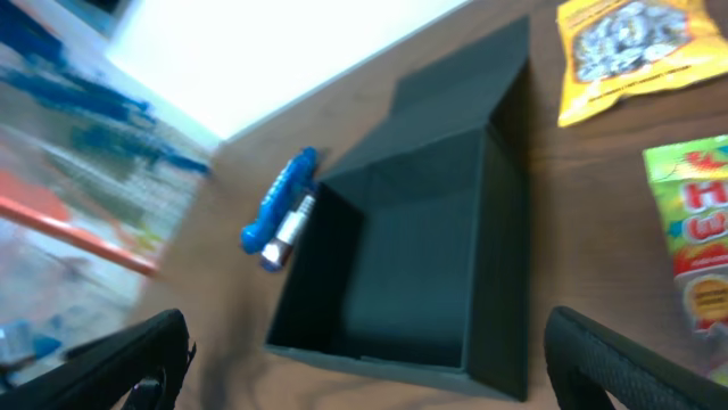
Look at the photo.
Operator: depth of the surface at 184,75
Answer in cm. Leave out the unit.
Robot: 93.9
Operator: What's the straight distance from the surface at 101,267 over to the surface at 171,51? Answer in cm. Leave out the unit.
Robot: 54.2
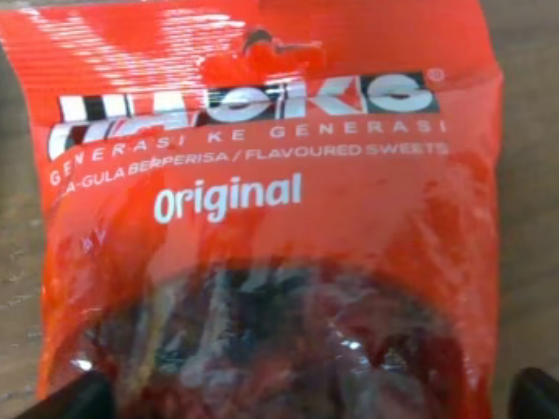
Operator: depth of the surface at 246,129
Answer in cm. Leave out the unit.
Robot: 11.0
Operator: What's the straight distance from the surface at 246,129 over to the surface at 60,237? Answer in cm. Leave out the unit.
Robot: 4.4
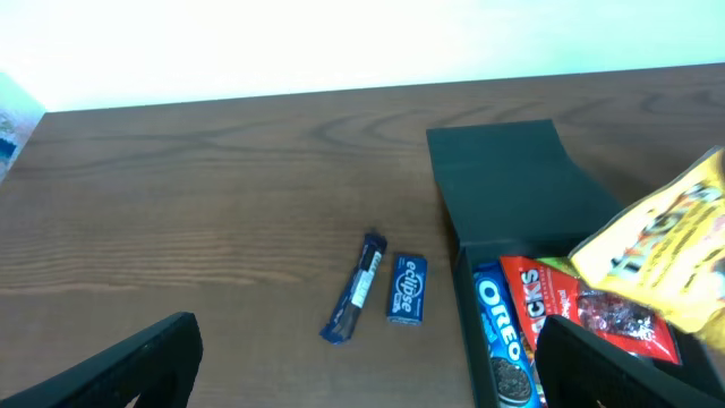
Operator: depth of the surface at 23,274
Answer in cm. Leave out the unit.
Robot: 50.8
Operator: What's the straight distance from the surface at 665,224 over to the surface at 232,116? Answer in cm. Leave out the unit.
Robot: 61.4
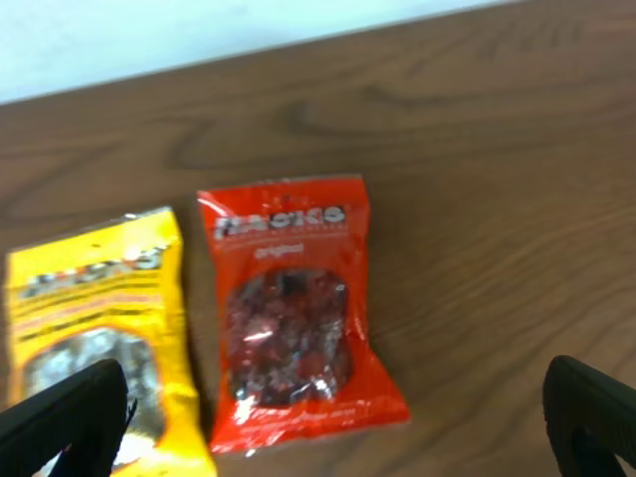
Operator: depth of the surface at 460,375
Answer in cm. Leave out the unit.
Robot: 26.9
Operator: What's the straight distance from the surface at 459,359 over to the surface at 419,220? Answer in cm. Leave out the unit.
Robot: 10.0
